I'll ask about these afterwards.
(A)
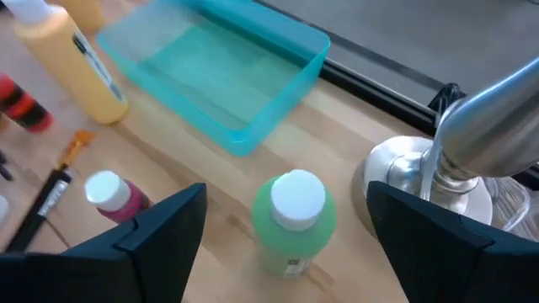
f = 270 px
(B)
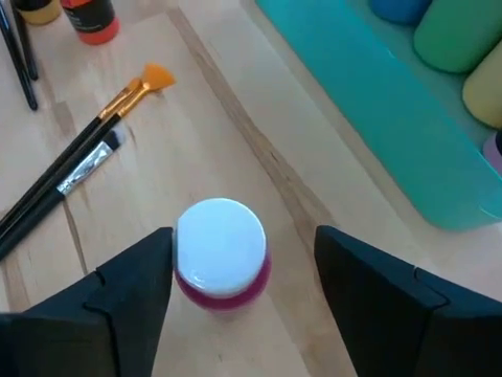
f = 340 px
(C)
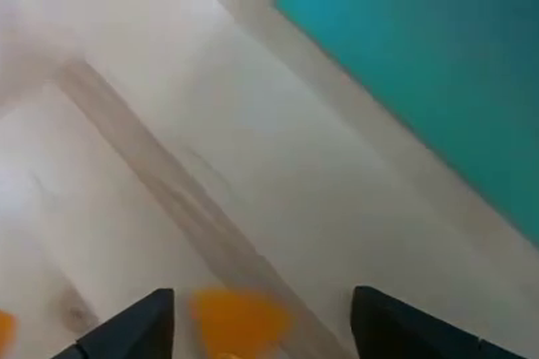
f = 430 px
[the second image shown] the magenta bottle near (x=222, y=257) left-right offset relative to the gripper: 9mm left.
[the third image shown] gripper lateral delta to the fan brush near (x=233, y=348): 10mm left.
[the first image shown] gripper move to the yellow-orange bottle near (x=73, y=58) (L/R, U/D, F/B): 205mm left, 46mm up and 187mm forward.
